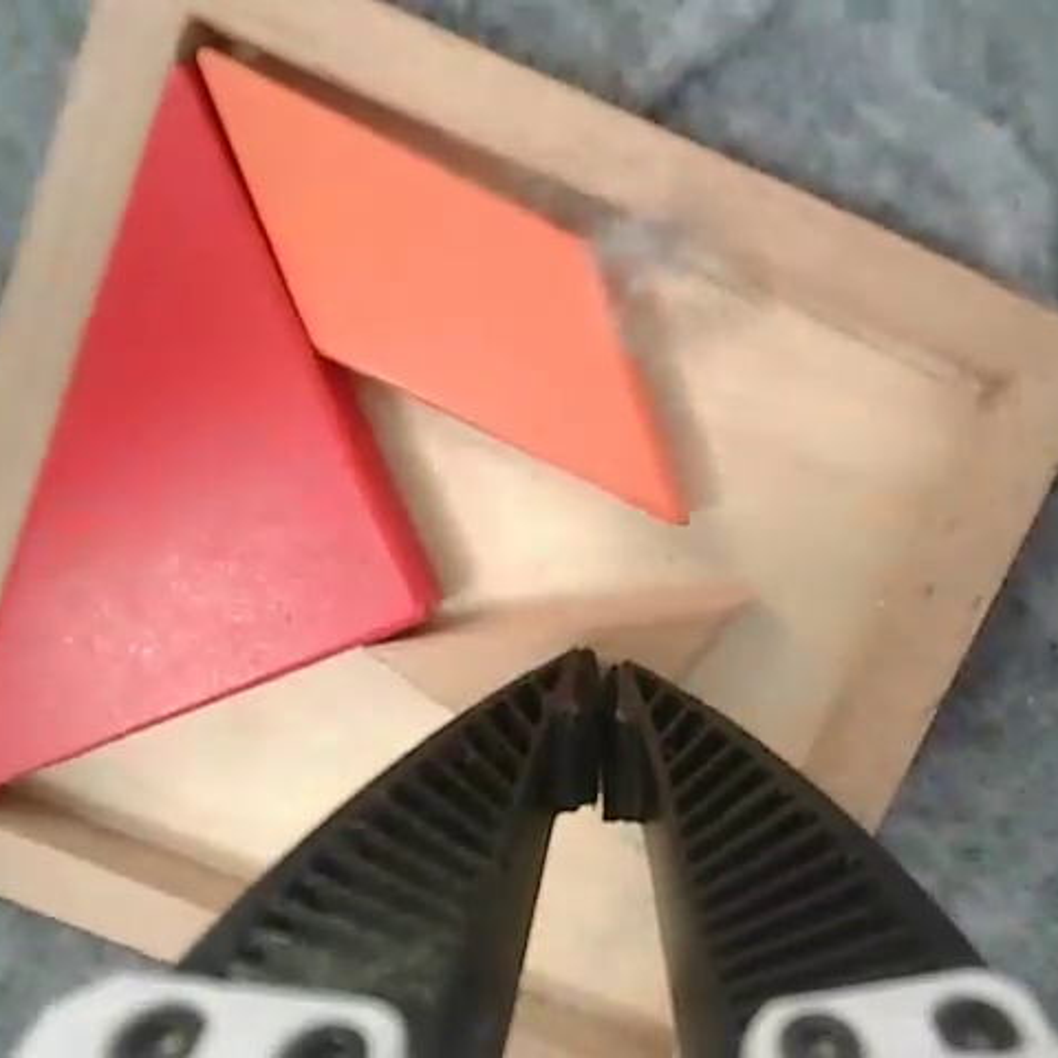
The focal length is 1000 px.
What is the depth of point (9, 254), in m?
0.126
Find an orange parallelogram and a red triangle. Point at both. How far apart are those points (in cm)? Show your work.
Orange parallelogram: pixel (446, 298), depth ≈ 11.9 cm
Red triangle: pixel (173, 488), depth ≈ 12.5 cm
Difference across the image ≈ 4.2 cm
Depth difference = 12.5 − 11.9 = 0.6 cm
Total distance = √(difference across the image² + depth difference²) = √(4.2² + 0.6²) = 4.2 cm
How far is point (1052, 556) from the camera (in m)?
0.132
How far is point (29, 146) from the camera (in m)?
0.124
